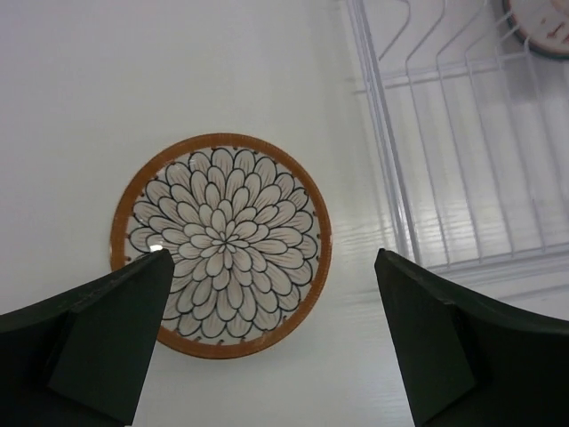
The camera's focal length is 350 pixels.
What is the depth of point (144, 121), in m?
0.370
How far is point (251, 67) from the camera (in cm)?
37.4
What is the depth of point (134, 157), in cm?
36.5
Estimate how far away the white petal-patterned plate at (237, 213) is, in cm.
32.5
